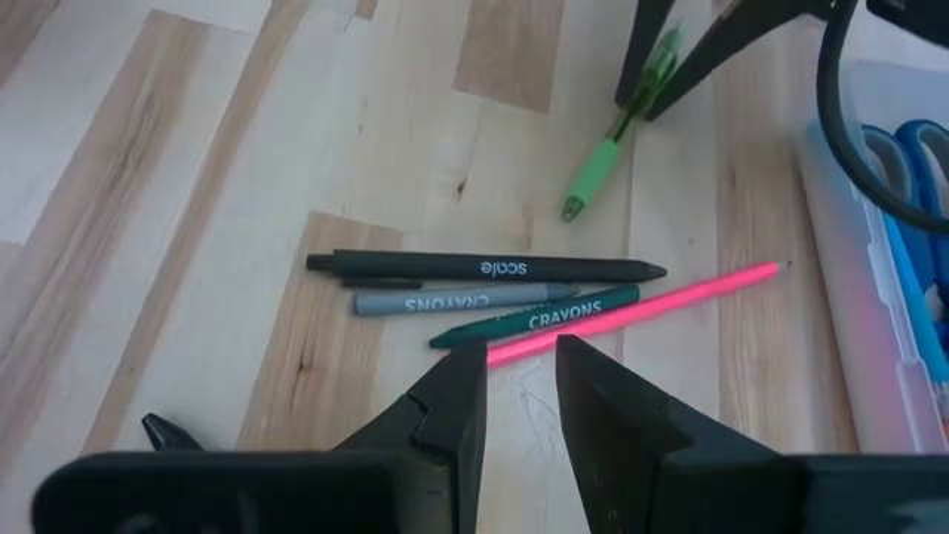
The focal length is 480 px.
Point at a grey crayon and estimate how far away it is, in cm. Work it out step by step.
Pixel: (444, 301)
Edges: (351, 303), (577, 294)
Apparent size = sqrt((577 - 351)^2 + (303 - 294)^2) = 226 px
Physical size: about 8.9 cm
Depth = focal length * physical size / apparent size = 480 * 8.9 / 226 = 18.9 cm
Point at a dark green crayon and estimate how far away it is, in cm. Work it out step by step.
Pixel: (549, 315)
Edges: (430, 345), (640, 290)
Apparent size = sqrt((640 - 430)^2 + (345 - 290)^2) = 217 px
Physical size: about 8.9 cm
Depth = focal length * physical size / apparent size = 480 * 8.9 / 217 = 19.7 cm
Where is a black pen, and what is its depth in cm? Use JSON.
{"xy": [482, 267], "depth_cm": 18.7}
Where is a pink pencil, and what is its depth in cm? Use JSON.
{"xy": [638, 315], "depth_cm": 19.9}
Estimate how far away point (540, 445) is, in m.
0.178
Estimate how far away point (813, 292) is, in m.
0.224
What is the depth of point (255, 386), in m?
0.165
